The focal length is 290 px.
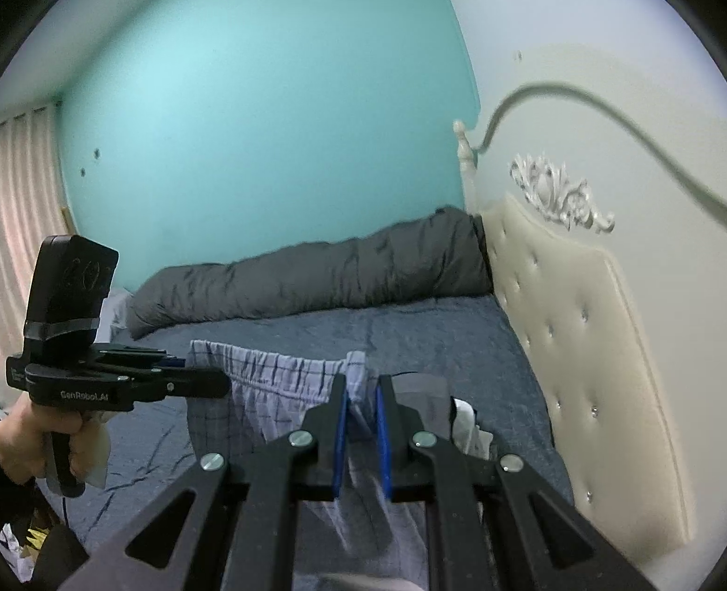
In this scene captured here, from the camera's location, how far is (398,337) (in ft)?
2.604

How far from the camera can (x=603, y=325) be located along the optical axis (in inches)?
10.56

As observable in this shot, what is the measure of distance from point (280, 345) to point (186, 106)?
1266mm

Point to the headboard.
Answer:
[572,326]

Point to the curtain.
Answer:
[16, 186]

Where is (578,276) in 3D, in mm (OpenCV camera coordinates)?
(305, -31, 326)

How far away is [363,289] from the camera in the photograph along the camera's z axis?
93.0 centimetres

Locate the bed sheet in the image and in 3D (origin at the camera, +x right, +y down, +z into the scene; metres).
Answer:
[408,326], at (0.129, 0.089, 0.821)

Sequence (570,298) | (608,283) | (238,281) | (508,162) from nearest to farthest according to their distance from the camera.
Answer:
(608,283) < (570,298) < (508,162) < (238,281)

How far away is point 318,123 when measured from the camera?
39.78 inches

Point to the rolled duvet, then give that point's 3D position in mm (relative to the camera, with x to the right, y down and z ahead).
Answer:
(315, 279), at (-166, -56, 998)

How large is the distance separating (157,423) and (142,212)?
130.0 cm

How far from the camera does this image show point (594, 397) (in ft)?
0.914

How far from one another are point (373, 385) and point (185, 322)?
1325mm

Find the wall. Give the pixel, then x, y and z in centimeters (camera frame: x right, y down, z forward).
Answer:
[245, 130], at (-51.7, -73.6, 105.0)

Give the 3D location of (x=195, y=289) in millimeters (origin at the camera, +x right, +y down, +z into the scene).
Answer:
(-752, -34, 1142)

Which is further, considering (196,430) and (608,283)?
(608,283)

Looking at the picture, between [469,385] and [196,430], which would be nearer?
[196,430]

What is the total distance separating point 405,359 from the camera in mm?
708

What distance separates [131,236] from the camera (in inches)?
54.12

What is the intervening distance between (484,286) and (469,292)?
0.050 m

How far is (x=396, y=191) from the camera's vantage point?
1.107 m
